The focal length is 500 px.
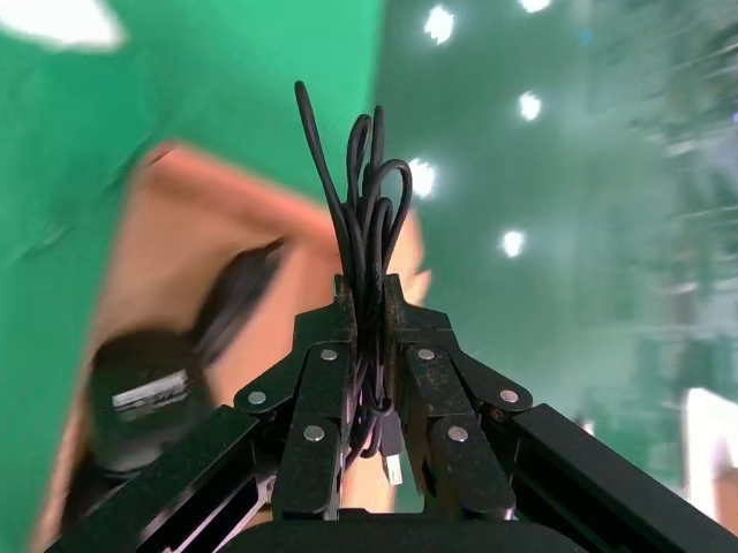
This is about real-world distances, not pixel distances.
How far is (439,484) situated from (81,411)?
0.247 m

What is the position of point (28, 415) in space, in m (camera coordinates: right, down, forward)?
(-0.184, 0.075, 0.256)

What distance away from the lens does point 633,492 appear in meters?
0.080

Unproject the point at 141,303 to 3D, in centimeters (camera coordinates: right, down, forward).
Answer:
(-14.1, 1.7, 30.1)

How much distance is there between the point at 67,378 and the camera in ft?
0.889

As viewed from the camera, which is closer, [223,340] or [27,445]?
[27,445]

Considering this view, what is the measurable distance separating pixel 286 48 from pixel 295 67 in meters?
0.016

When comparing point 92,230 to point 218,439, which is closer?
point 218,439

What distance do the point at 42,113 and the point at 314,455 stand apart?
11.34 inches

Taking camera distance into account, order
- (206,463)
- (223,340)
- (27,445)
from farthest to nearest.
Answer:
(223,340) → (27,445) → (206,463)

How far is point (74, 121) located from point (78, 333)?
0.125m

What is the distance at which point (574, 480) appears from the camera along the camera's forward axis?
86 millimetres

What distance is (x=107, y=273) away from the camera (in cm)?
29.0

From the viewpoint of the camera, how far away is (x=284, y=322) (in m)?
0.372

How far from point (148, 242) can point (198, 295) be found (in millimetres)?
47

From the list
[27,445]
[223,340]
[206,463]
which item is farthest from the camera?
[223,340]

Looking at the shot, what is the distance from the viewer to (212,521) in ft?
0.276

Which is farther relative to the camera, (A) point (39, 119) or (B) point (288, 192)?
(B) point (288, 192)

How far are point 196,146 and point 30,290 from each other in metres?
0.141

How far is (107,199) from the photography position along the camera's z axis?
11.62 inches

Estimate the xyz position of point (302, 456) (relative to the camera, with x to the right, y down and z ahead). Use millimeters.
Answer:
(-11, 30, 83)

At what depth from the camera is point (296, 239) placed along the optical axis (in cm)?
38.0

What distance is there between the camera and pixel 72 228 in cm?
27.9
